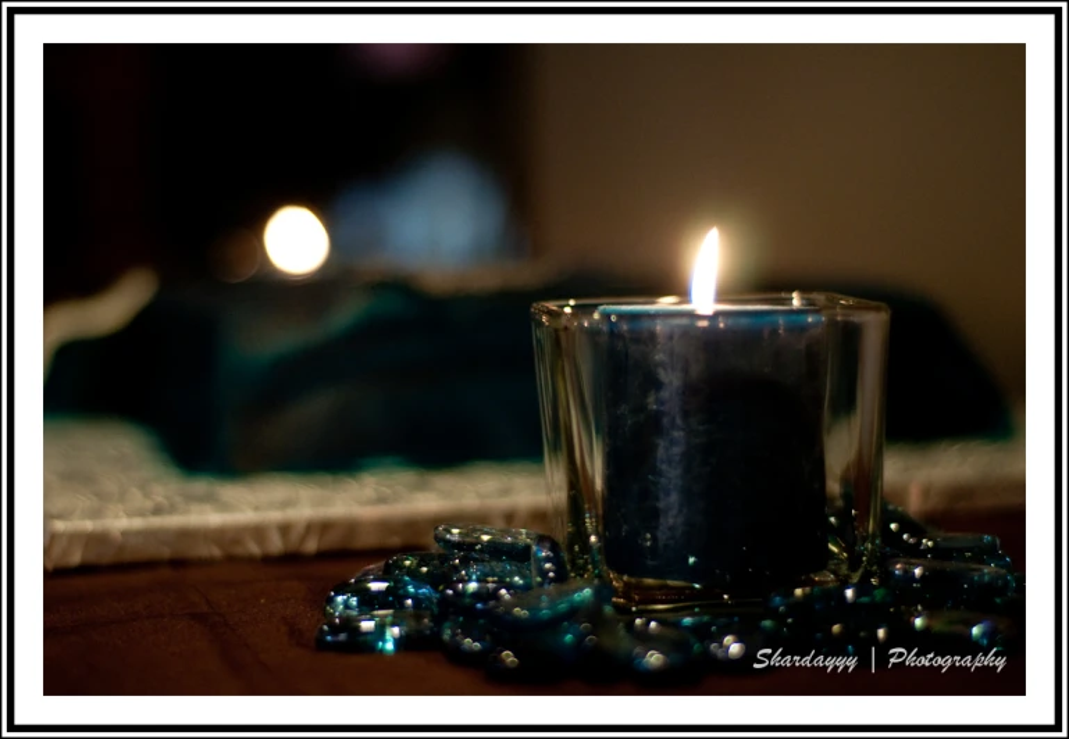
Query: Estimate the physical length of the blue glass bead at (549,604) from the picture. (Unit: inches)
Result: It's 0.9 inches long.
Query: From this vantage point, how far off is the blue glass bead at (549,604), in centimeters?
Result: Close to 32.1 centimeters.
